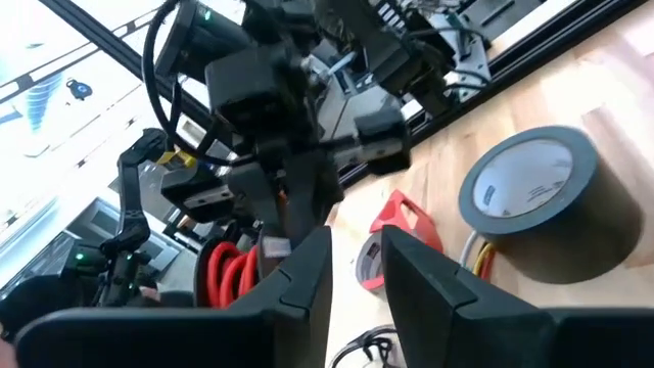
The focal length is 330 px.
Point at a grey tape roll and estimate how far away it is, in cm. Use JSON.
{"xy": [546, 202], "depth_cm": 22.6}
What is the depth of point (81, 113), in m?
3.849
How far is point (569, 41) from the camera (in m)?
0.420
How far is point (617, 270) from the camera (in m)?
0.233
